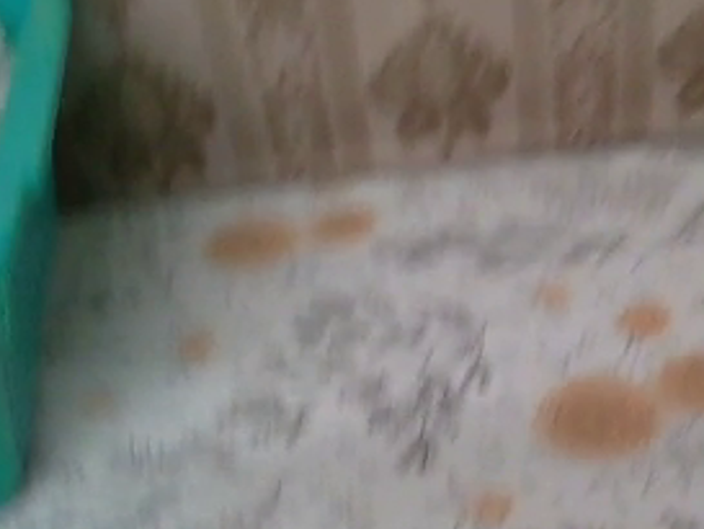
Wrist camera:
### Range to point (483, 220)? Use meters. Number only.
0.436

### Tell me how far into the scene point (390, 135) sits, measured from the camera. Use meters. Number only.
0.508

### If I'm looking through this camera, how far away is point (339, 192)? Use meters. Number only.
0.472

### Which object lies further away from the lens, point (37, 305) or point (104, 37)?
point (104, 37)

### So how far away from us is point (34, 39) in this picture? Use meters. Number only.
0.378

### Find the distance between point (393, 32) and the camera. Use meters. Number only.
0.477

